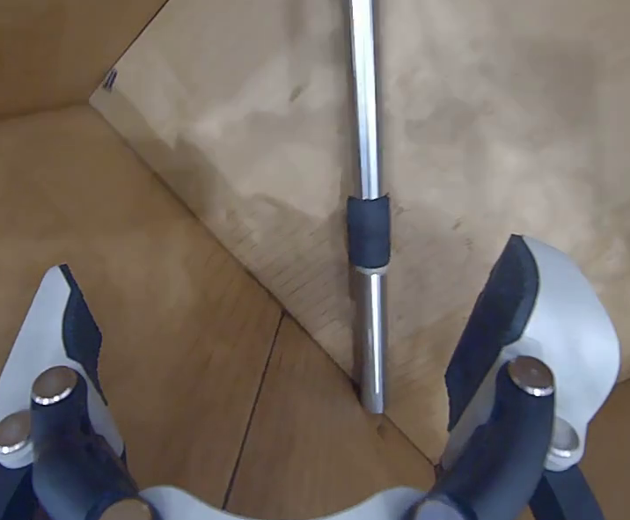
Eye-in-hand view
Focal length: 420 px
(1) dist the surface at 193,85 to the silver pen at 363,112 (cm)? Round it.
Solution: Roughly 8 centimeters.
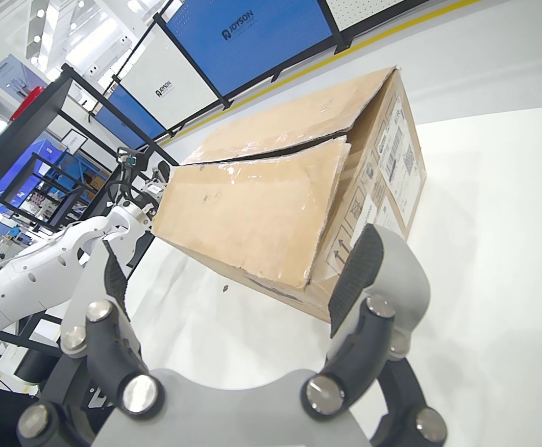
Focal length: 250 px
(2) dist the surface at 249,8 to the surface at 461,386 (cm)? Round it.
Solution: Roughly 269 centimeters.
